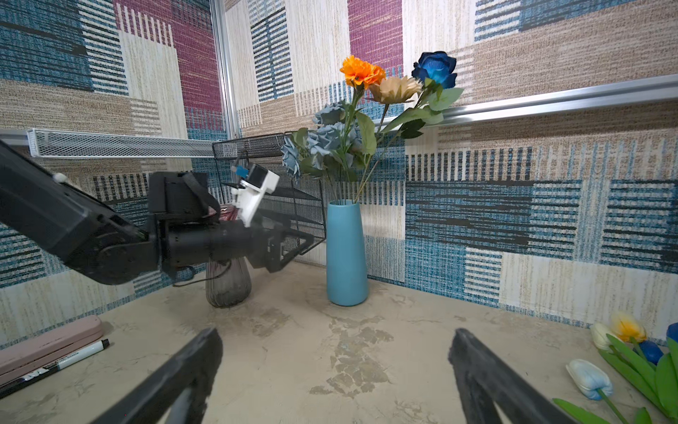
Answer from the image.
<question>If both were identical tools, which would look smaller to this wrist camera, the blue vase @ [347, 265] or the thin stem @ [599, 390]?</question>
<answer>The blue vase.</answer>
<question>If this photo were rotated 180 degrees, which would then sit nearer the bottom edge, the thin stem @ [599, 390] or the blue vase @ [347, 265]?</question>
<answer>The blue vase.</answer>
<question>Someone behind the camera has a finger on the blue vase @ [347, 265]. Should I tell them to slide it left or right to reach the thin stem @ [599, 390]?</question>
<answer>Right.</answer>
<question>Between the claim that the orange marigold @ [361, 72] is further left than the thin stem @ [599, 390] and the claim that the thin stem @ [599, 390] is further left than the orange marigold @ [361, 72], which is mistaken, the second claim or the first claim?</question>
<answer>The second claim.</answer>
